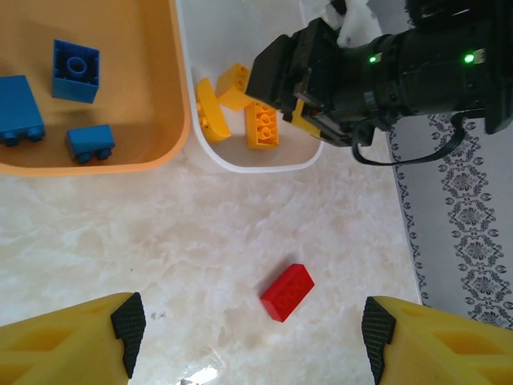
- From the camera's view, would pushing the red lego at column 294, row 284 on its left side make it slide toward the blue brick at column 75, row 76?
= no
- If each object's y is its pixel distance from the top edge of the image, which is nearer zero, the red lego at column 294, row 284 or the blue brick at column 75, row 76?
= the blue brick
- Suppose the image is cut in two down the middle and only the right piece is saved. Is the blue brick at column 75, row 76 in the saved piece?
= no
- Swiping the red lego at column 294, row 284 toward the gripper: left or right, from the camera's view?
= left
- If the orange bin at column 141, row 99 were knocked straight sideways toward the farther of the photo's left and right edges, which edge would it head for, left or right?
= right
